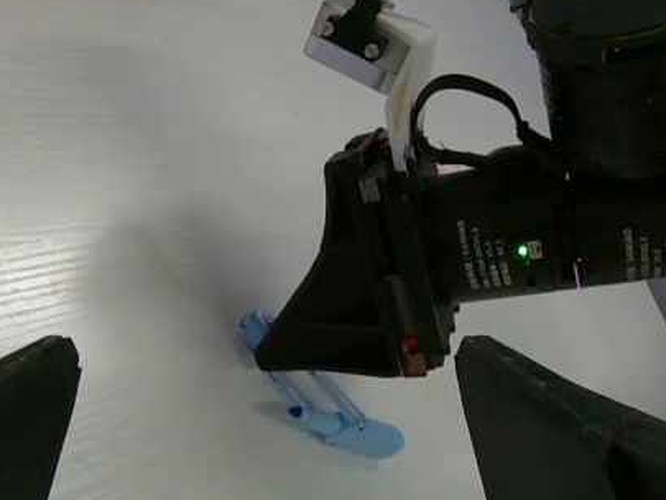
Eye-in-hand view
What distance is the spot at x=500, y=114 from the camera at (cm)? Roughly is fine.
64

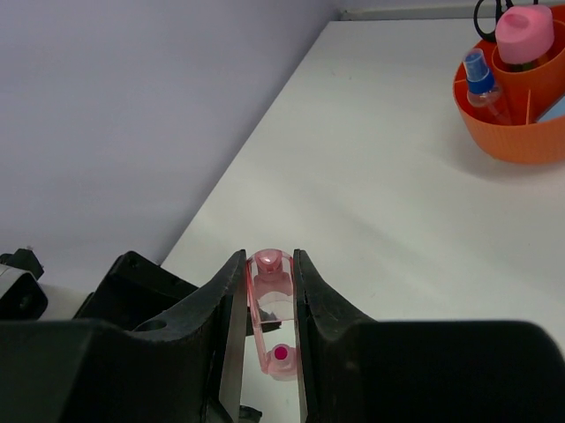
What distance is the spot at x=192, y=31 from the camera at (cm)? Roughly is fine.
65

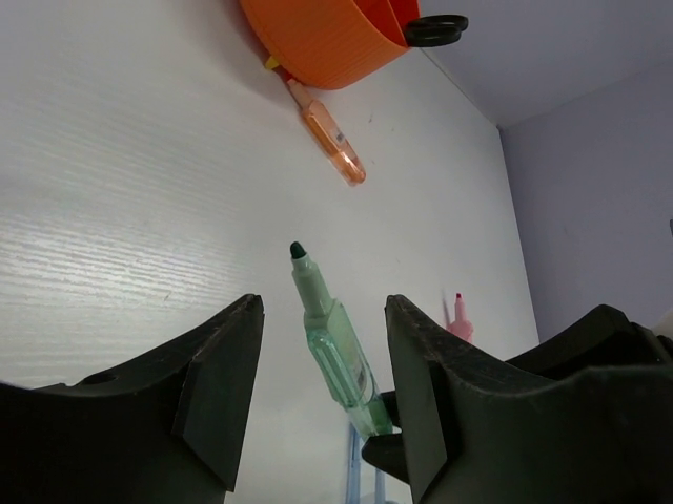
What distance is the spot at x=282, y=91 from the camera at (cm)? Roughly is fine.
34

